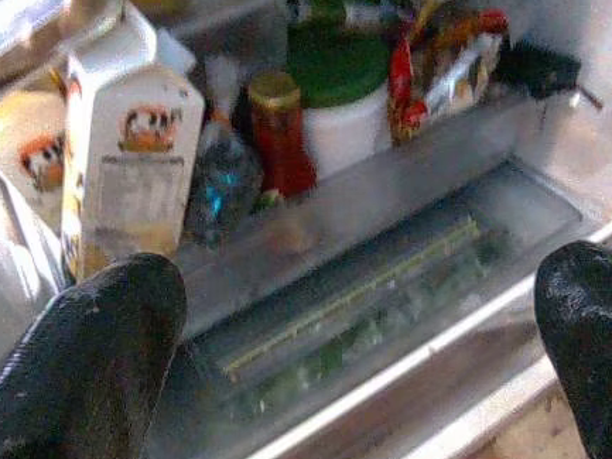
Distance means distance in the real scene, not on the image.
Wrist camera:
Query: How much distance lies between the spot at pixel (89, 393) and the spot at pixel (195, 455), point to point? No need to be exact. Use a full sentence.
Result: Taking depth into account, the spot at pixel (89, 393) and the spot at pixel (195, 455) are 419 millimeters apart.
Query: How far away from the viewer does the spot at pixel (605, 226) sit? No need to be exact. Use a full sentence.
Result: Along the camera's viewing axis, the spot at pixel (605, 226) is 531 millimeters out.
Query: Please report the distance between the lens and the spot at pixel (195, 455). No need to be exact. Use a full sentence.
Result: From where the picture was taken, the spot at pixel (195, 455) is about 447 millimeters away.
